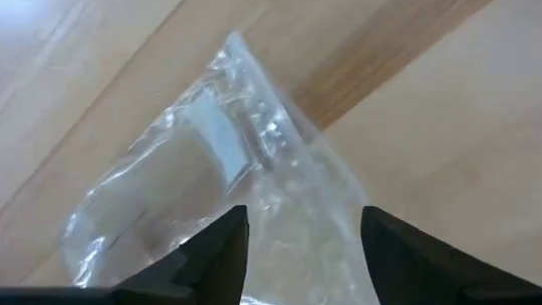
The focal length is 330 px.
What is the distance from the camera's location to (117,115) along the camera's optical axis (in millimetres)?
175

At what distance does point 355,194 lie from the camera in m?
0.154

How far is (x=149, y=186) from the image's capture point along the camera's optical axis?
0.180 m

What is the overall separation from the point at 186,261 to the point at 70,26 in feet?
0.527

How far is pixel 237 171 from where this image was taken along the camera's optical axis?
16.5cm

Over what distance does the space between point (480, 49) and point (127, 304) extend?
14.9 cm

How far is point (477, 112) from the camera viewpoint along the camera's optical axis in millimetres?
135

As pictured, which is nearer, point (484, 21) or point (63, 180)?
point (484, 21)

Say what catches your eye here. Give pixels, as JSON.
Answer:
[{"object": "crumpled clear plastic wrapper", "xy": [204, 191]}]

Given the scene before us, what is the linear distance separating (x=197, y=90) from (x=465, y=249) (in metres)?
0.148

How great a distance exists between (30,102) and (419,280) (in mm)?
213

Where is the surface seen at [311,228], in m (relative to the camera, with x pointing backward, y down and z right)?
(-0.162, 0.038, 0.020)

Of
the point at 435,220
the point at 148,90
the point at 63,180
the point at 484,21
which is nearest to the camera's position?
the point at 484,21

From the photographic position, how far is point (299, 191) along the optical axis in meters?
0.160

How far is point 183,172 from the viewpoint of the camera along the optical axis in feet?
0.569

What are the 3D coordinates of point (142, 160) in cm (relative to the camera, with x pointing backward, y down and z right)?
(-17.8, 0.4, -6.9)

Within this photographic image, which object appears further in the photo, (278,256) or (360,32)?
(278,256)

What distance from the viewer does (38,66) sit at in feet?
0.591
